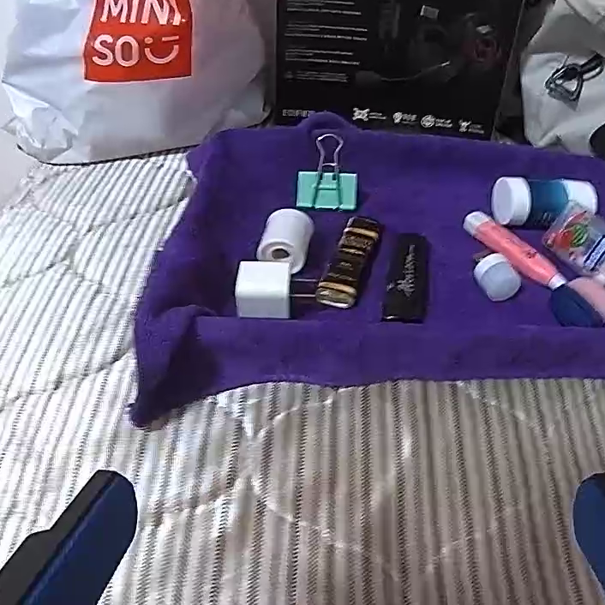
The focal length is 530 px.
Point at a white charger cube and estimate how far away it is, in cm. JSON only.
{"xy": [262, 290], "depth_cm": 27.9}
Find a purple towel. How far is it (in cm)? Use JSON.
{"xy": [450, 332], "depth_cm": 25.7}
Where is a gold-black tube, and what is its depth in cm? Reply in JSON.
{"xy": [348, 271], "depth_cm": 31.2}
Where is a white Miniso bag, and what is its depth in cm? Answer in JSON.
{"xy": [122, 14], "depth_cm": 30.4}
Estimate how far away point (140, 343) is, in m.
0.23
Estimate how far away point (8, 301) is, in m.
0.30
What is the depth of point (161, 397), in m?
0.24
